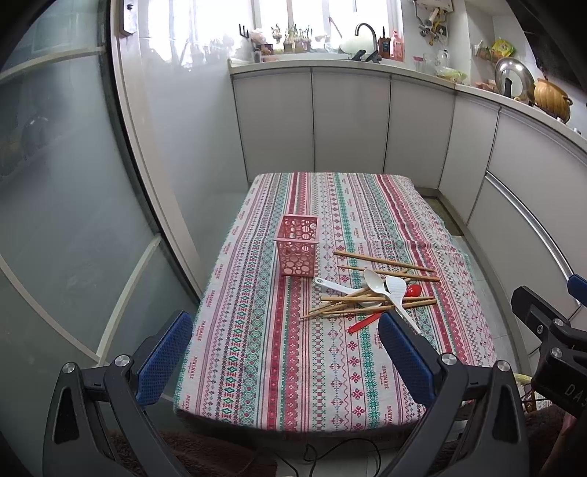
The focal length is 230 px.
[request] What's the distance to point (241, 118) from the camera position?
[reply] 41.5in
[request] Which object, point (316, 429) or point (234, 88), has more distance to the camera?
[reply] point (234, 88)
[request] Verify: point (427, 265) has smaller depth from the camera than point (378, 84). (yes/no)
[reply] yes
